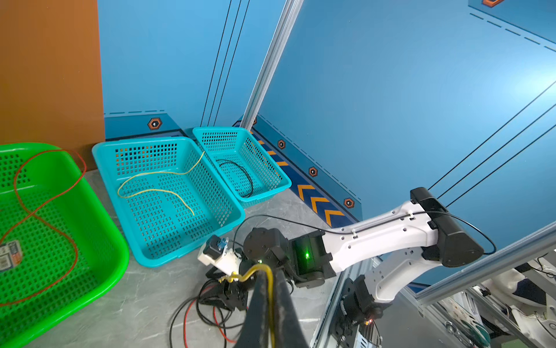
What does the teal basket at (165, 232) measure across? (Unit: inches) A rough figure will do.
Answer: I'd estimate 10in.
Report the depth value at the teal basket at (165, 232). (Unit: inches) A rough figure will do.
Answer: Its depth is about 20in.
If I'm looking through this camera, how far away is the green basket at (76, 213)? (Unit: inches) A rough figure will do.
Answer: I'd estimate 17in.
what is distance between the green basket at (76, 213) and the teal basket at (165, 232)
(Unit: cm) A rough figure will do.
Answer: About 18cm apart.
